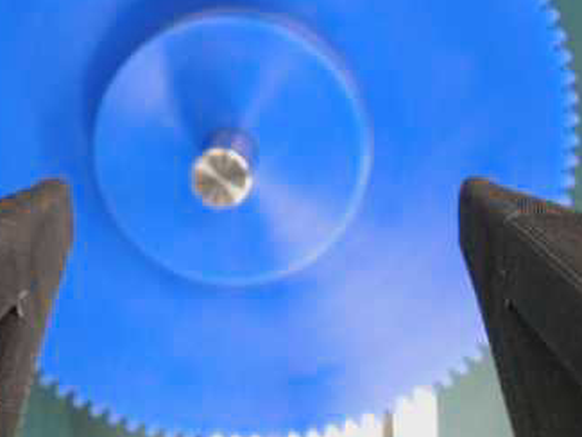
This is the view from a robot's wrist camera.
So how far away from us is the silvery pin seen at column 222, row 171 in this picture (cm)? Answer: 24.3
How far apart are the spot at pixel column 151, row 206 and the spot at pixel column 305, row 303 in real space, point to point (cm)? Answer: 4.5
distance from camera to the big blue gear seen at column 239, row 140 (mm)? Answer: 251
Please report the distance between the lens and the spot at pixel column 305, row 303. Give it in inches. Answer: 10.9
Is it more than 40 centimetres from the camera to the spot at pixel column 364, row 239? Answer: no
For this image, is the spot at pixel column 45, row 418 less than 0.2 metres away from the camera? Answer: no
